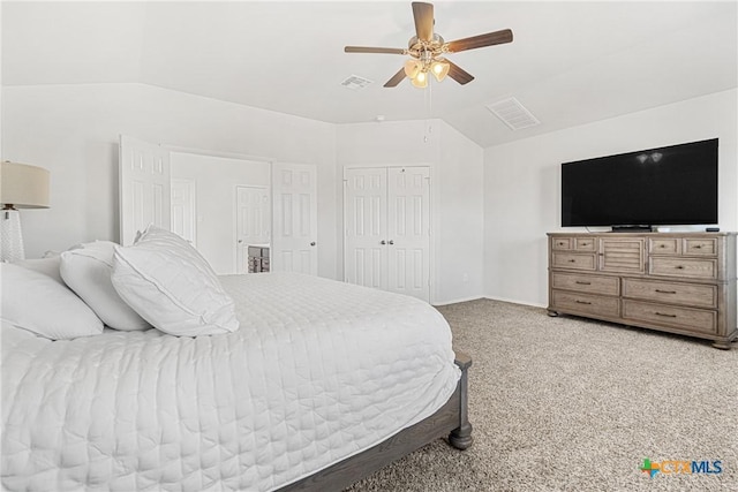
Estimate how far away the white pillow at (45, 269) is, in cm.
136.5
